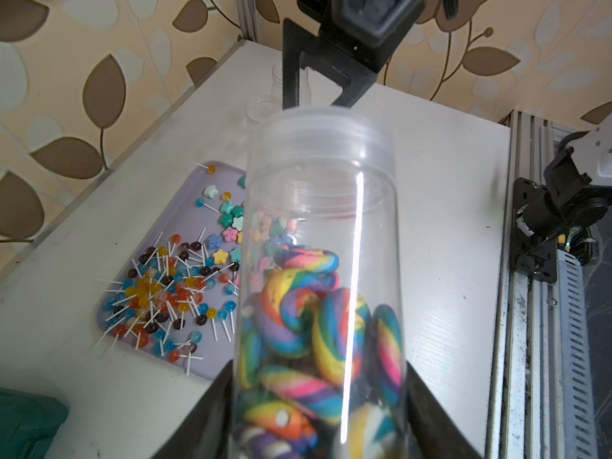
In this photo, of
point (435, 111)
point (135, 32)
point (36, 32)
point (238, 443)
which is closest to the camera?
point (238, 443)

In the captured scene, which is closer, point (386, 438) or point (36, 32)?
point (386, 438)

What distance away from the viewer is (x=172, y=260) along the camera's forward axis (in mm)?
406

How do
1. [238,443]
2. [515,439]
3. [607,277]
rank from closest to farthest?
1. [238,443]
2. [515,439]
3. [607,277]

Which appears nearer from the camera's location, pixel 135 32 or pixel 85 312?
pixel 85 312

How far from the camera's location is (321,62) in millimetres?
171

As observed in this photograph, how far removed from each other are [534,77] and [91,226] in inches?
35.82

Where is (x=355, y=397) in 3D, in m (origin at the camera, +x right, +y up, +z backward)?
(0.014, -0.043, -0.070)

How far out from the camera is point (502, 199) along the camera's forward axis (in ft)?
1.56

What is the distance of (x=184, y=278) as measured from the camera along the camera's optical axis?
39.4 cm

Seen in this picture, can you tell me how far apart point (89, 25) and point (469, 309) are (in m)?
0.72

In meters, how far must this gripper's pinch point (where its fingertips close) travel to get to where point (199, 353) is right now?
0.32

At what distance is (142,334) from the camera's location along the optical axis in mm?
363

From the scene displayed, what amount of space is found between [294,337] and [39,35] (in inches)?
21.73

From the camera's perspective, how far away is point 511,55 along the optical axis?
52.1cm

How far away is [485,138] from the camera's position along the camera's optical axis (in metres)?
0.55

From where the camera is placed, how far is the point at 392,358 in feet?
0.25

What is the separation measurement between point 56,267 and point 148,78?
0.37 m

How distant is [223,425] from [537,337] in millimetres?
477

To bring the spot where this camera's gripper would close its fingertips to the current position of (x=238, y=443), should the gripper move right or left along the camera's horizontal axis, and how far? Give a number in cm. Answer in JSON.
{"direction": "left", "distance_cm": 2.3}

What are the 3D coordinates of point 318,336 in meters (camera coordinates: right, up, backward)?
(0.004, -0.028, -0.071)

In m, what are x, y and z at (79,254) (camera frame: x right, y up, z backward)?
(-0.355, -0.037, -0.423)

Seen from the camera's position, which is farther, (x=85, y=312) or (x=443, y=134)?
(x=443, y=134)

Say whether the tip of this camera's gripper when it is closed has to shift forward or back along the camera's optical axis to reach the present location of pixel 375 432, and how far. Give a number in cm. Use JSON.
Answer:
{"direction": "back", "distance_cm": 2.6}

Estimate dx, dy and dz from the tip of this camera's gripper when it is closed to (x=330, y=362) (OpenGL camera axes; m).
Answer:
(0.002, 0.016, 0.026)

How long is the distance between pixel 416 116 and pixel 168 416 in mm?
672

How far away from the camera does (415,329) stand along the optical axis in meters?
0.37
